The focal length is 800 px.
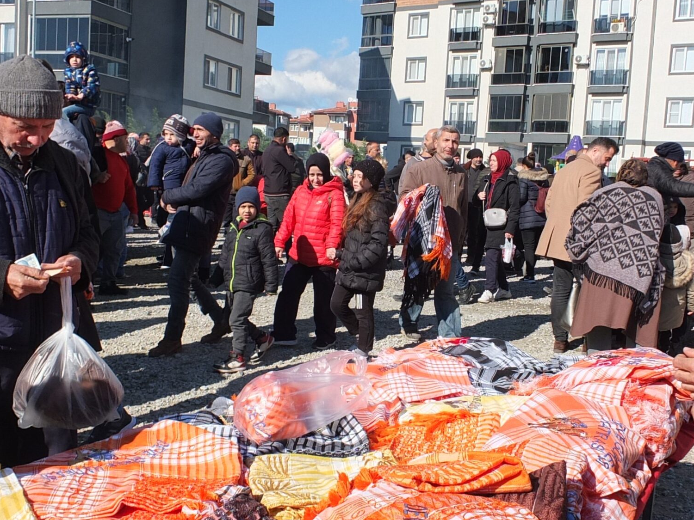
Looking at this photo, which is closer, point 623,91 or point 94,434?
point 94,434

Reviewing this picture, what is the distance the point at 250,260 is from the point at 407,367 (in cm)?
328

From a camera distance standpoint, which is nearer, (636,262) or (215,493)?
(215,493)

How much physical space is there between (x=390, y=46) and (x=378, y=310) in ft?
151

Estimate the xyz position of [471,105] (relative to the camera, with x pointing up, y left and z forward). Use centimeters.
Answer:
(954, -772, 4905)

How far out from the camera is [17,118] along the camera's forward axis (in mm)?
2758

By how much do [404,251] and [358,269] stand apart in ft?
2.81

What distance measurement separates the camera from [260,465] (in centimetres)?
267

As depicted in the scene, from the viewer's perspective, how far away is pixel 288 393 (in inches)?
119

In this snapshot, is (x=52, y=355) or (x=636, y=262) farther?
(x=636, y=262)

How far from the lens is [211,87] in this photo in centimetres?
3920

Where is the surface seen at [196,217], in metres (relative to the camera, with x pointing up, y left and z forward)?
(0.33, 1.19, 6.48)

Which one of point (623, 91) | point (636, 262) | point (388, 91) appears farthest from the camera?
point (388, 91)

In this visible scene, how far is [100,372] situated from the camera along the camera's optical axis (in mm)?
2912

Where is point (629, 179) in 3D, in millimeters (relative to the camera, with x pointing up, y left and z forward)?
(626, -2185, 6022)

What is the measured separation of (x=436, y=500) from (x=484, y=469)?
197mm

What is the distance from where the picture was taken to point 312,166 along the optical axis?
7.12m

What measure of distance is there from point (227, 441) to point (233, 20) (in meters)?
40.2

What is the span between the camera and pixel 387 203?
678 centimetres

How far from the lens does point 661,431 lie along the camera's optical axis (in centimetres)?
302

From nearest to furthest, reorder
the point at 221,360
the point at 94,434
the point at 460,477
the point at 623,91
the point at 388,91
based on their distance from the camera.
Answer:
the point at 460,477 → the point at 94,434 → the point at 221,360 → the point at 623,91 → the point at 388,91

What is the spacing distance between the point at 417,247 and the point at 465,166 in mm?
4000

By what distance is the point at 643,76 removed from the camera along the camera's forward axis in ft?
137
